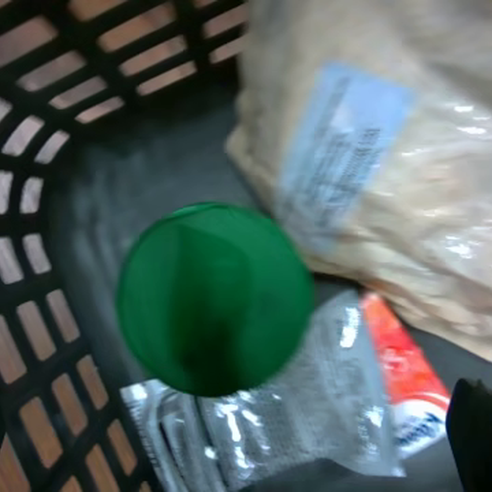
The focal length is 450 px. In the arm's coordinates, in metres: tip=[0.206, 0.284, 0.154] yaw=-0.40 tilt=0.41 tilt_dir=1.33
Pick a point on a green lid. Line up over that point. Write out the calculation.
Green lid: at (216, 302)
Going straight down, the gripper lands at: (235, 340)
Error right in the picture ≈ -0.006 m
Error up in the picture ≈ 0.013 m
Picture right, in the arm's axes = (cos(yaw), sin(yaw)) = (cos(-0.40), sin(-0.40)) = (0.921, -0.389)
Picture up, in the arm's axes = (-sin(yaw), cos(yaw)) = (0.389, 0.921)
Move = error right · picture right + error up · picture up = -0.006 · (0.921, -0.389) + 0.013 · (0.389, 0.921) = (0.000, 0.014) m
New position = tip + move = (0.206, 0.284) + (0.000, 0.014) = (0.206, 0.298) m
Distance to move = √(0.000² + 0.014²) = 0.014 m
Already lined up (within 0.02 m)? 0.014 < 0.02, so yes
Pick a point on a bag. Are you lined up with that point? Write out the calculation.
Bag: at (447, 142)
Going straight down, the gripper lands at: (235, 340)
Error right in the picture ≈ 0.070 m
Error up in the picture ≈ 0.068 m
Picture right, in the arm's axes = (cos(yaw), sin(yaw)) = (cos(-0.40), sin(-0.40)) = (0.921, -0.389)
Picture up, in the arm's axes = (-sin(yaw), cos(yaw)) = (0.389, 0.921)
Move = error right · picture right + error up · picture up = 0.070 · (0.921, -0.389) + 0.068 · (0.389, 0.921) = (0.091, 0.035) m
New position = tip + move = (0.206, 0.284) + (0.091, 0.035) = (0.297, 0.319) m
Distance to move = √(0.091² + 0.035²) = 0.097 m
Lined up (within 0.02 m)? 0.097 ≥ 0.02, so no
